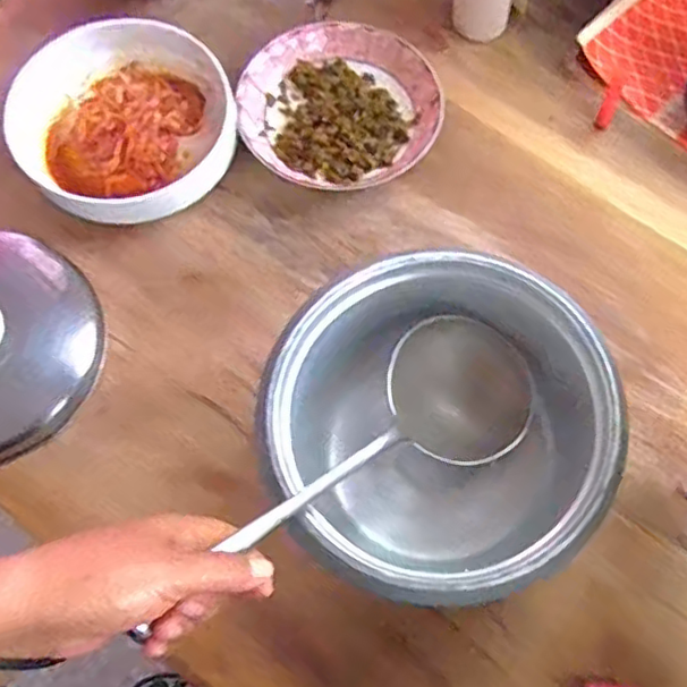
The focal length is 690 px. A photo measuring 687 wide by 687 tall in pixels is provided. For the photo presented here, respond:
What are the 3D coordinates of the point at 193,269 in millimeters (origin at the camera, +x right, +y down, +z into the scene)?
(-134, -65, 668)

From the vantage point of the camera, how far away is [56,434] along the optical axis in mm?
615

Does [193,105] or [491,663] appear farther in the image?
[193,105]

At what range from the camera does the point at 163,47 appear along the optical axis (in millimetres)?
731

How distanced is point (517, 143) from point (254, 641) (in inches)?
20.36

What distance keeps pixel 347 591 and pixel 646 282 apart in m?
0.406

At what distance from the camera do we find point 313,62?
732 millimetres

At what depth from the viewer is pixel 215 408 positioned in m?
0.611

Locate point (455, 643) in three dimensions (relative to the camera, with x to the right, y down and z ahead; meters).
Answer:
(0.089, 0.240, 0.521)

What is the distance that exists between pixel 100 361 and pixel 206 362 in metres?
0.090

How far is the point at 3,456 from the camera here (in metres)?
0.607

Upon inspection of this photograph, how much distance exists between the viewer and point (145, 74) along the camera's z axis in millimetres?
734

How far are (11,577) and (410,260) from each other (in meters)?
0.317

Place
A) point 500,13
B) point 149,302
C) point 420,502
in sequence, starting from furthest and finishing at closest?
point 500,13
point 149,302
point 420,502

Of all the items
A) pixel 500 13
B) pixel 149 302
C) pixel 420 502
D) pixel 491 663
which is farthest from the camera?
pixel 500 13

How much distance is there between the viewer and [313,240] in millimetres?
678

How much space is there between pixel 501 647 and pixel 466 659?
0.029 m

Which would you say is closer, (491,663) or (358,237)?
(491,663)

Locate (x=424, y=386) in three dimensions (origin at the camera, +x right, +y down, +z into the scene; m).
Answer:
(0.069, 0.036, 0.572)

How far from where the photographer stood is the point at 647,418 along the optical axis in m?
0.572

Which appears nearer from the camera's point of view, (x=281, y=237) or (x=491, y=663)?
(x=491, y=663)

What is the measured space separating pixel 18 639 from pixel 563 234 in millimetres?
560

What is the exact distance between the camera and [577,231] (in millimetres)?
672
